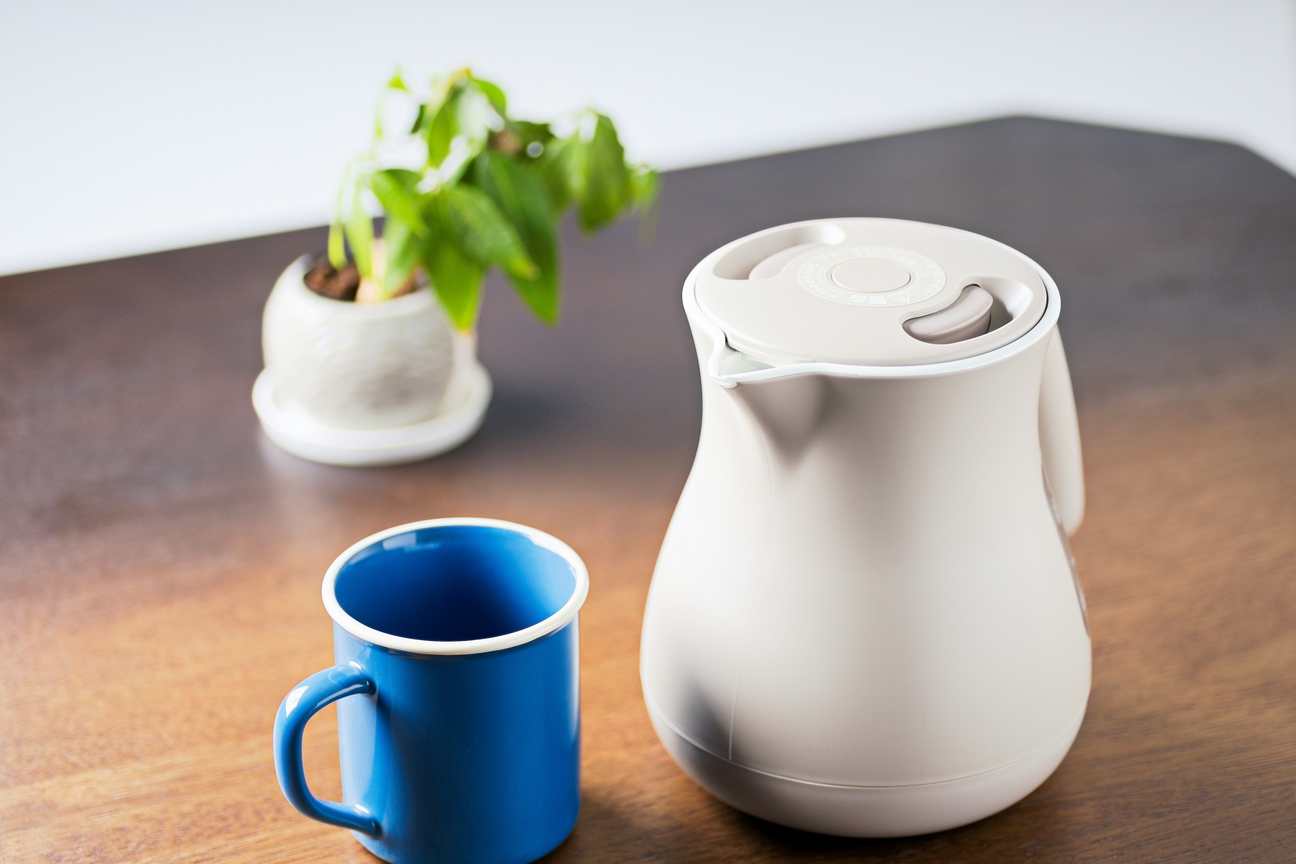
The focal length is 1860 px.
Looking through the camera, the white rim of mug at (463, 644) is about 607 millimetres away.
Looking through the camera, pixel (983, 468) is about 614 millimetres away.
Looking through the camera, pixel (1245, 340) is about 995 millimetres away.
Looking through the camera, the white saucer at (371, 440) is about 893 millimetres away.
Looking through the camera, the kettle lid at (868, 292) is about 627 millimetres away.
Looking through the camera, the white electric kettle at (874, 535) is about 613 millimetres away.
